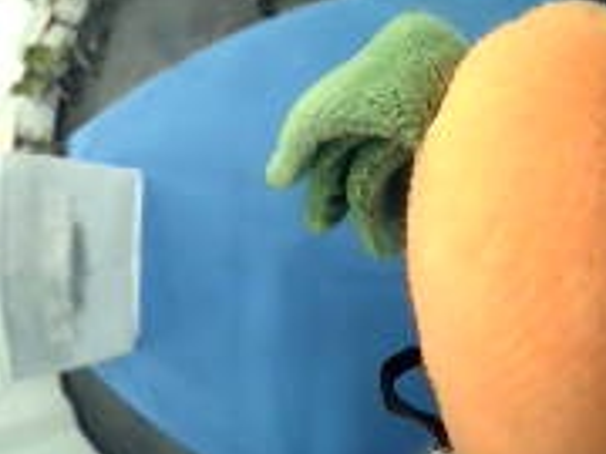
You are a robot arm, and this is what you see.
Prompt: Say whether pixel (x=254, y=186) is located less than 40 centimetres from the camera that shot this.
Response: Yes

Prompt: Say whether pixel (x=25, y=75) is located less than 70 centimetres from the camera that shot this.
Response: No

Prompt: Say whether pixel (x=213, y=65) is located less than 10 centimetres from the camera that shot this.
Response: No

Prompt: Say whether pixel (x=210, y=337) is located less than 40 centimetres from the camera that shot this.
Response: Yes

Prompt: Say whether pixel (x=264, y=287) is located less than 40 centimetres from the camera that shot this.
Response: Yes

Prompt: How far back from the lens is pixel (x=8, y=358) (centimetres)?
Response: 12 centimetres

